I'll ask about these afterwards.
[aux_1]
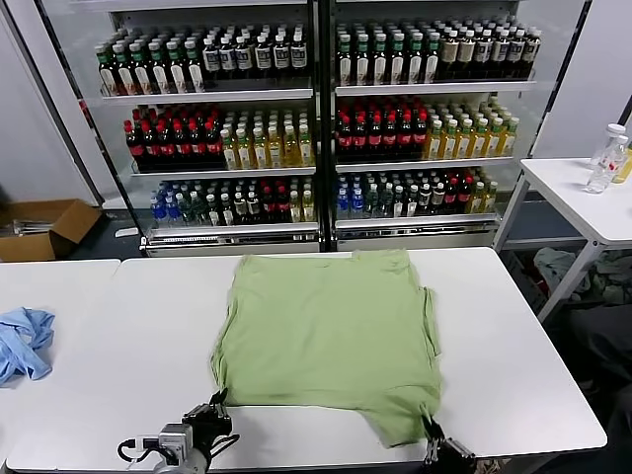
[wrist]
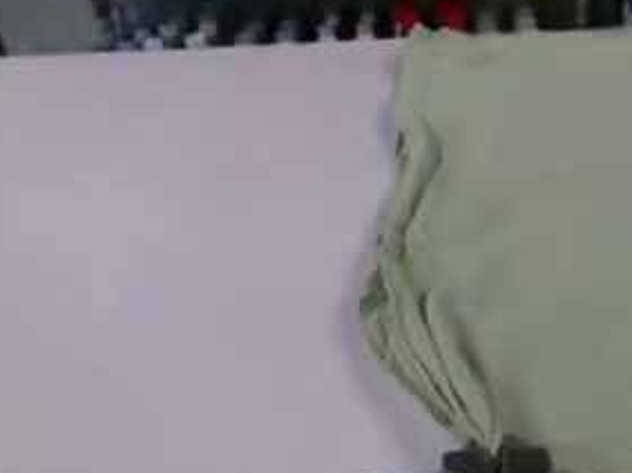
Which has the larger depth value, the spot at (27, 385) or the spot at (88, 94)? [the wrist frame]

The spot at (88, 94)

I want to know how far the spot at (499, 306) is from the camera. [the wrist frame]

About 32.0 cm

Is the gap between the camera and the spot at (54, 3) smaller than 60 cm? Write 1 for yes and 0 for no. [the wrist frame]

0

